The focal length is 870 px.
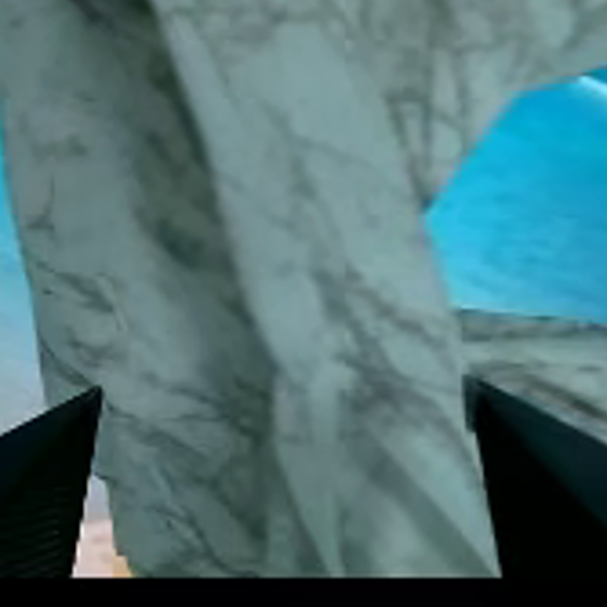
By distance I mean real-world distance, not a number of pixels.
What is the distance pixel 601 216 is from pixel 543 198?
0.077ft

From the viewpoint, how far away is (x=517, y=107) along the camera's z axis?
0.33 m

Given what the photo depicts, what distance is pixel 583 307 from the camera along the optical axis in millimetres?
343

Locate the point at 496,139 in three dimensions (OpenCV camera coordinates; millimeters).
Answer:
(73, -62, 334)

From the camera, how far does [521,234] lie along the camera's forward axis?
0.34 metres

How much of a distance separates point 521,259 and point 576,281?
0.02 meters

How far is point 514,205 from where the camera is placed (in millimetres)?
337

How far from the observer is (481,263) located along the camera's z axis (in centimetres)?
33.8

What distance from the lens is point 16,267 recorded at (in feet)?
1.07

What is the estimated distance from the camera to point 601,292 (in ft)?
1.12

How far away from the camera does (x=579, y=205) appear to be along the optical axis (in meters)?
0.34

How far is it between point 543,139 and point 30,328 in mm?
208

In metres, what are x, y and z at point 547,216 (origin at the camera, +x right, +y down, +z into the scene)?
(0.093, -0.033, 0.338)

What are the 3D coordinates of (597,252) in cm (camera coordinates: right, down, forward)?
(11.3, -2.0, 34.0)

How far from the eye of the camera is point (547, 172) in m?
0.34
